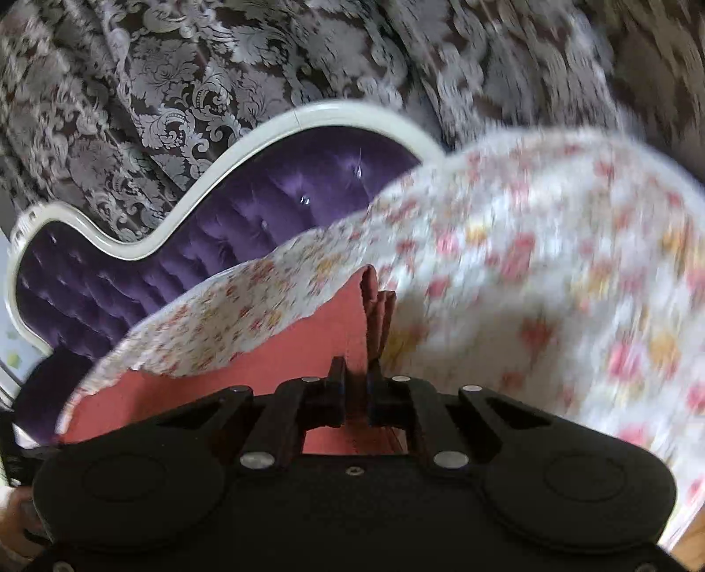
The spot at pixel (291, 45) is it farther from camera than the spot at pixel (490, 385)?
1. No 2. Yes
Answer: 2
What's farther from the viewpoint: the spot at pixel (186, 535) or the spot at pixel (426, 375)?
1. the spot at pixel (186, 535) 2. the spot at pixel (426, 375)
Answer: 2
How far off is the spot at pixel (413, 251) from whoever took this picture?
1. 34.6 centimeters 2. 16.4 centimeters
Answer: 1
